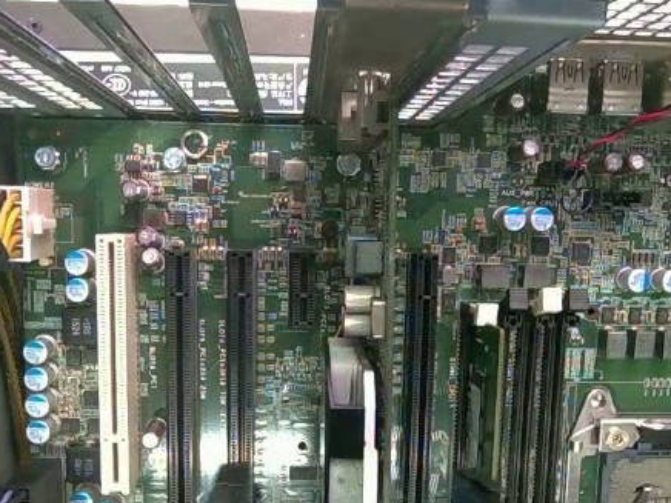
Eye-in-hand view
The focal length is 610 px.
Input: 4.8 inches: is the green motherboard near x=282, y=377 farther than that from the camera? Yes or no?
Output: yes
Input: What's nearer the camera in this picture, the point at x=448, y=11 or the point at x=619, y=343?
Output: the point at x=448, y=11
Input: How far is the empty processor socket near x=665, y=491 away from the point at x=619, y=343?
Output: 2.4 inches
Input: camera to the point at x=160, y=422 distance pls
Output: 8.1 inches
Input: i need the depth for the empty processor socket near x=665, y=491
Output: 8.7 inches
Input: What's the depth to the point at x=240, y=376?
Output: 8.2 inches
